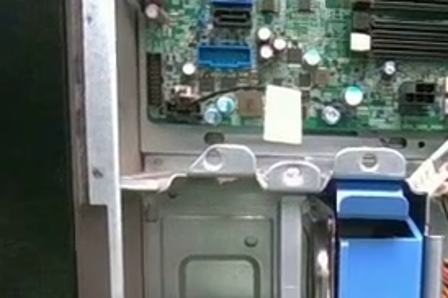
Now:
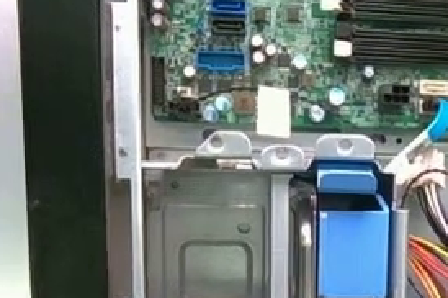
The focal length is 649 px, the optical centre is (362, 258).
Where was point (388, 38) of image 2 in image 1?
[411, 30]
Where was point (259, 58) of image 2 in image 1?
[266, 53]
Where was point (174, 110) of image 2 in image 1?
[172, 112]
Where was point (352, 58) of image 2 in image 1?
[370, 52]
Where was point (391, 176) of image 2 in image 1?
[423, 195]
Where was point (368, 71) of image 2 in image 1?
[389, 67]
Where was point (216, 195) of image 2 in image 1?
[220, 206]
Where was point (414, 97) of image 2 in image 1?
[439, 96]
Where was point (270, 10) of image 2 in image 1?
out of view
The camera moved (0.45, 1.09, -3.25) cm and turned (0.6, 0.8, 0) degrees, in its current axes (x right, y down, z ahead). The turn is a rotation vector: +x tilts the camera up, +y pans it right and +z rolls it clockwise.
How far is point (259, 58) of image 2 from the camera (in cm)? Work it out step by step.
In image 1: (266, 53)
Lens distortion: small
With the camera's turn undone = (266, 53) rotated by (-0.6, -0.8, 0) degrees = (257, 60)
Parallax in x = 257 - 259 = -2 px, too small to triangulate
Depth: about 31.0 cm
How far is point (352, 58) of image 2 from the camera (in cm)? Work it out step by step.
In image 1: (370, 52)
Lens distortion: small
With the camera's turn undone = (370, 52) rotated by (-0.6, -0.8, 0) degrees = (361, 59)
Parallax in x = 361 - 352 = 9 px, too small to triangulate
Depth: about 31.8 cm
